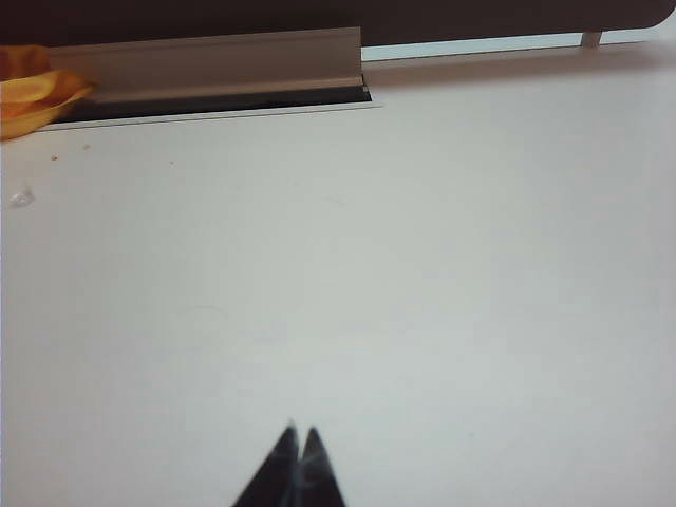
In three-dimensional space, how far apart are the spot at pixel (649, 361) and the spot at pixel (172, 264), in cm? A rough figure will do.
Around 28 cm, point to point.
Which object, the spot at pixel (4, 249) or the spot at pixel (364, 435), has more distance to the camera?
I think the spot at pixel (4, 249).
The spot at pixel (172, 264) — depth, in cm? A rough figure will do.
32 cm from the camera.
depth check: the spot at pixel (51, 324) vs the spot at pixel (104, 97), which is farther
The spot at pixel (104, 97) is further.
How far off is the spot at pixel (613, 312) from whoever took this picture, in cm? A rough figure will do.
27 cm or so.
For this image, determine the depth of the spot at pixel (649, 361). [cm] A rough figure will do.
Roughly 24 cm.
